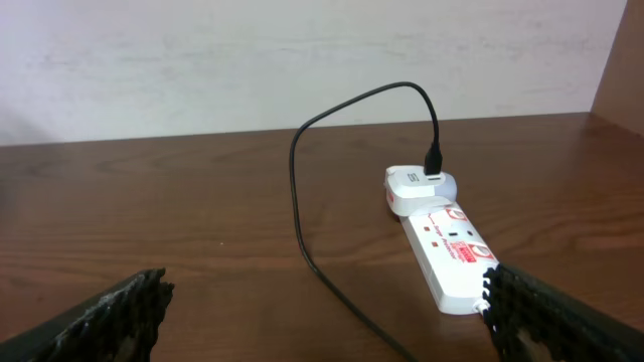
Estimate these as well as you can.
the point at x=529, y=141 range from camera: 0.522 m
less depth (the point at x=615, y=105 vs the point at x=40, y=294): the point at x=40, y=294
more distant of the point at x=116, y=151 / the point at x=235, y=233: the point at x=116, y=151
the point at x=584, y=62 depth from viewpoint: 0.573 m
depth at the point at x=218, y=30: 0.519 m
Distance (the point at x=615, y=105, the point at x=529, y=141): 0.202 m
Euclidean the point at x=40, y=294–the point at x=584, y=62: 0.844 m
